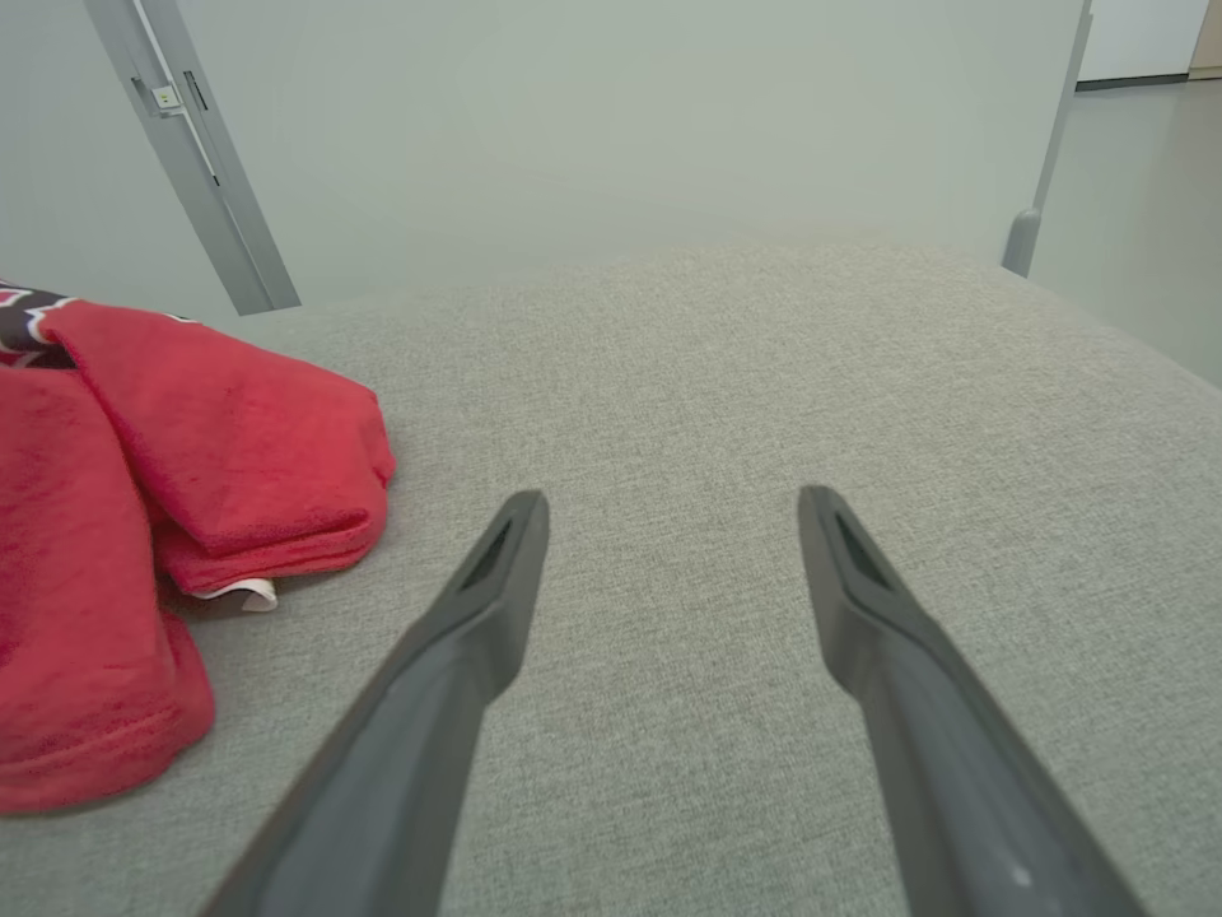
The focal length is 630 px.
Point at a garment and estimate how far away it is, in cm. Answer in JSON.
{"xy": [1, 511], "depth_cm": 16.1}
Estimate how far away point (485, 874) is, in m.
0.156
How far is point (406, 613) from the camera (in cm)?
21.1
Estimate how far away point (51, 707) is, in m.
0.157
